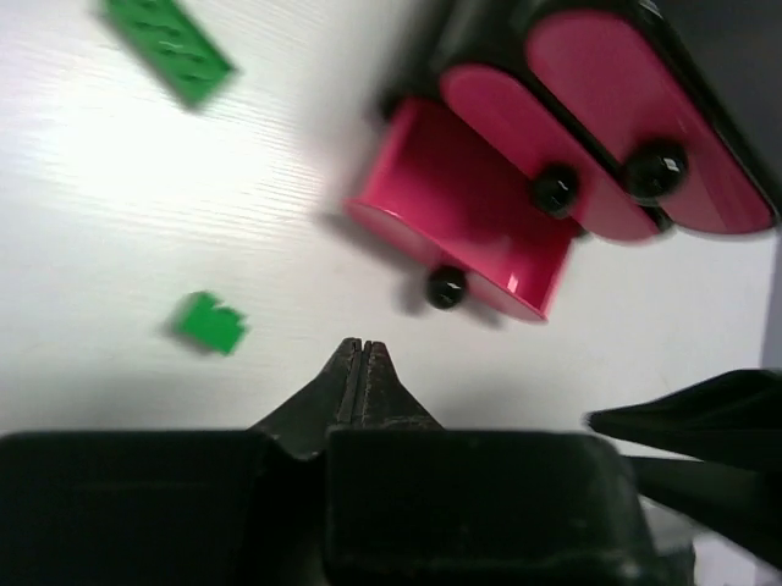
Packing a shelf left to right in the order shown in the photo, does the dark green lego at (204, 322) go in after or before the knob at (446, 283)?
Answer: before
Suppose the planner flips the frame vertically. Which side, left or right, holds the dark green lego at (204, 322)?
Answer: left
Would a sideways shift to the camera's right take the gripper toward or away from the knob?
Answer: toward
